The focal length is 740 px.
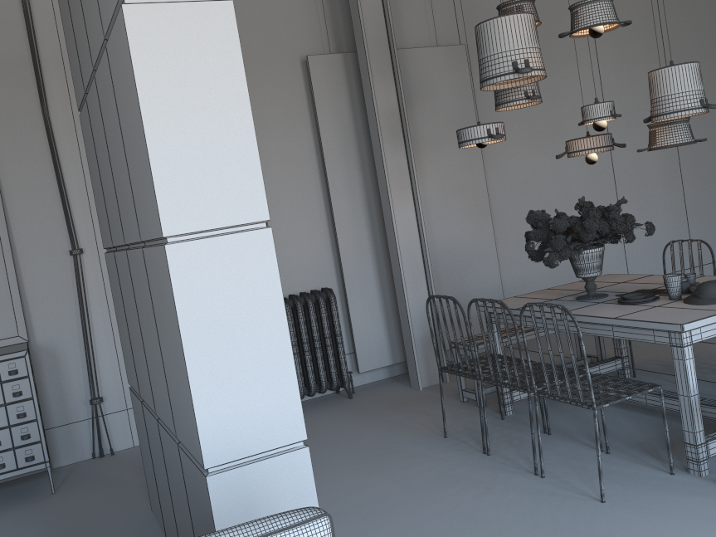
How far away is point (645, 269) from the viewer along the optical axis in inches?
325

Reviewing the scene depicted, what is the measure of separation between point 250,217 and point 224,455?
85 centimetres

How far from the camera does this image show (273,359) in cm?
267

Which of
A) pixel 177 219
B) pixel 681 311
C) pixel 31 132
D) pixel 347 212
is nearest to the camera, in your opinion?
pixel 177 219

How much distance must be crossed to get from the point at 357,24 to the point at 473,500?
397 centimetres

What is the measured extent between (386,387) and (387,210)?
1.60m

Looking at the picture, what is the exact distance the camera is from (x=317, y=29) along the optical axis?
6611 mm

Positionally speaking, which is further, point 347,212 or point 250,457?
point 347,212

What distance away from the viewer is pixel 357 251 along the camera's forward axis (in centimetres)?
660

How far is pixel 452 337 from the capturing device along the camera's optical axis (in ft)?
23.0

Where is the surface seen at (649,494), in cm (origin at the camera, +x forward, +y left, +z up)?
(365, -142, -110)

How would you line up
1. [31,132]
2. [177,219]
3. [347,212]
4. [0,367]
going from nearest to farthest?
1. [177,219]
2. [0,367]
3. [31,132]
4. [347,212]

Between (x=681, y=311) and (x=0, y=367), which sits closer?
(x=681, y=311)

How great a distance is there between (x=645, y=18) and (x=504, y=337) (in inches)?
187

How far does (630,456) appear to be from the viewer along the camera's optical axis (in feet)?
13.6

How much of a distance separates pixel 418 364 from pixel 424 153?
1.98 metres

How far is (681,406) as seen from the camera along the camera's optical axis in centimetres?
377

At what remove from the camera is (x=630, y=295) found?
450 cm

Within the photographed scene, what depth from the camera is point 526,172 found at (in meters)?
7.58

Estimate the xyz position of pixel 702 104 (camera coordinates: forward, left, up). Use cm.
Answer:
(418, -195, 93)

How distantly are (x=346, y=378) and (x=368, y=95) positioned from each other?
7.93ft

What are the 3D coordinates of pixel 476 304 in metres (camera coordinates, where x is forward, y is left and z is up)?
(4.35, -0.70, -0.21)

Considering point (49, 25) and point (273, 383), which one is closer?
point (273, 383)
